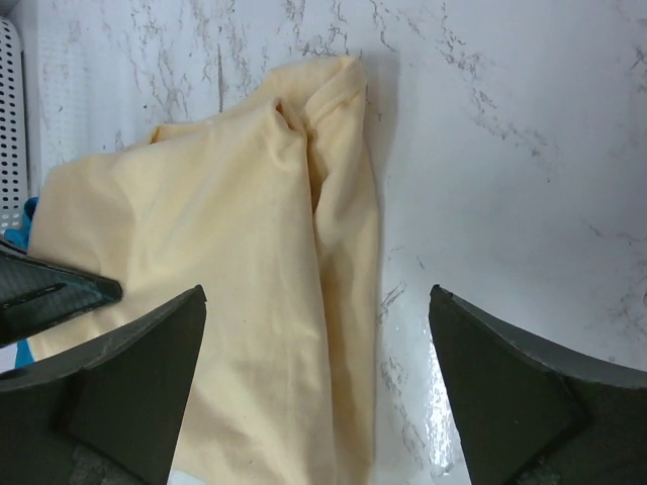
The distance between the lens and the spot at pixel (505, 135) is 6.5 in.
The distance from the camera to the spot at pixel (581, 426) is 2.5 in.
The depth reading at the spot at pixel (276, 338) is 8.5 in.
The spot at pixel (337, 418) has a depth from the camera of 8.1 in.
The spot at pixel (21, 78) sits 20.4 in from the camera.
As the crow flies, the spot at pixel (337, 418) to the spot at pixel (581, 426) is 6.3 in.
